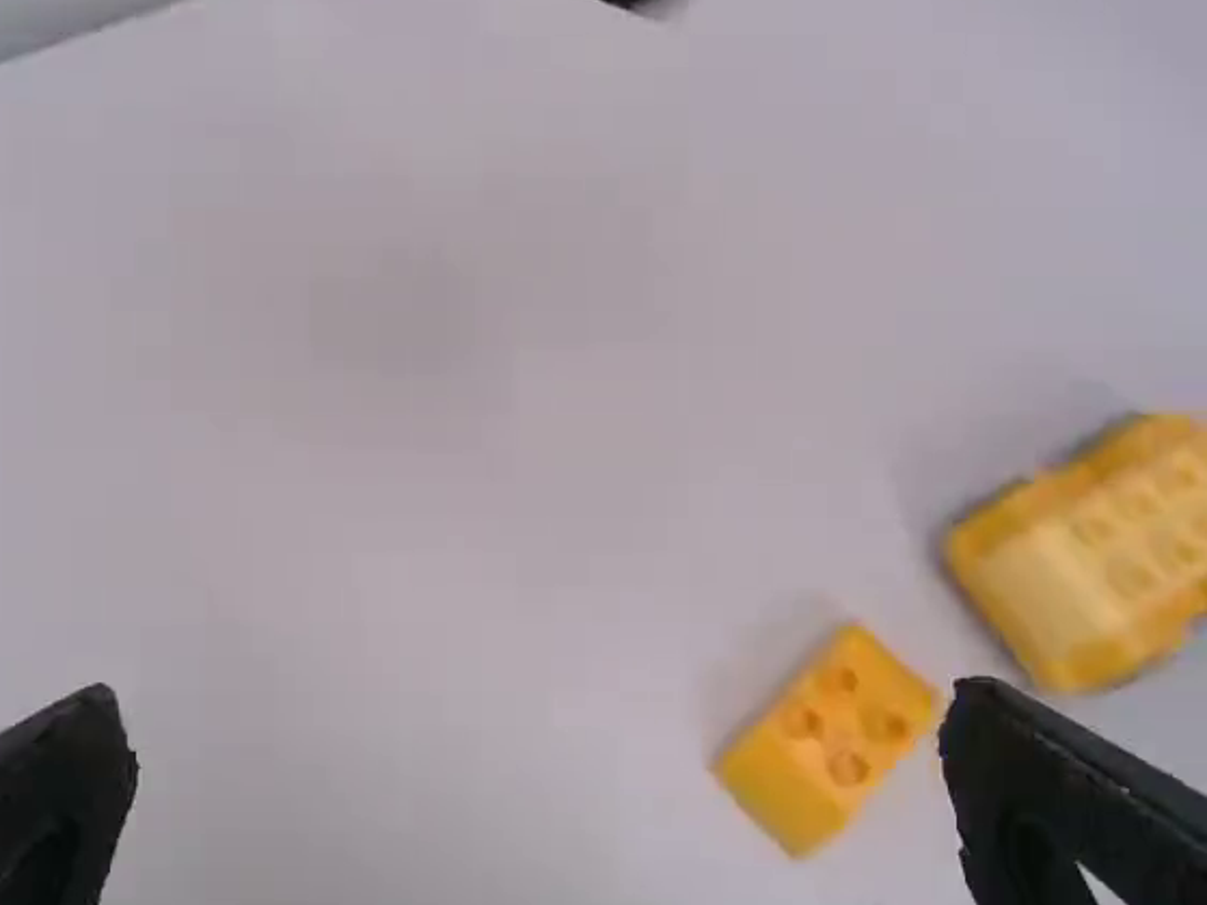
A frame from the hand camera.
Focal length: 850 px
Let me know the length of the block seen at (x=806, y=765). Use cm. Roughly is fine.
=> 6 cm
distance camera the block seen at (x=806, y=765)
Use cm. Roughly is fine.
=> 22 cm
